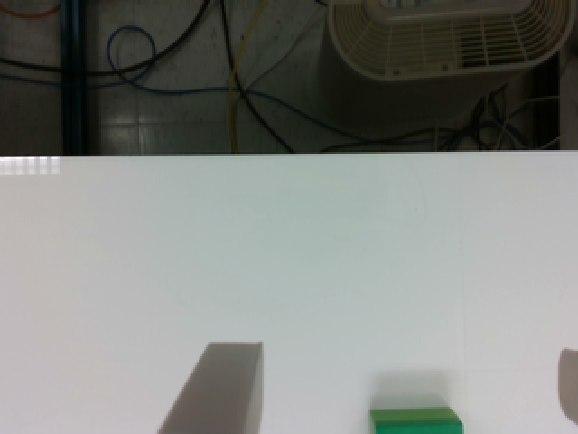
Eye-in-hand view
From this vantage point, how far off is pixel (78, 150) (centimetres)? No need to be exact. ~134 cm
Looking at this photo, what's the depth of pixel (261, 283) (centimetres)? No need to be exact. ~41 cm
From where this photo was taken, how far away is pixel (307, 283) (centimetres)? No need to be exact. ~41 cm
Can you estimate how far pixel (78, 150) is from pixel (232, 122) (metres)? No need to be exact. ~0.37 m
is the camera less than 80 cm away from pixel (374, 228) yes
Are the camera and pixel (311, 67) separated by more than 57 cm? yes
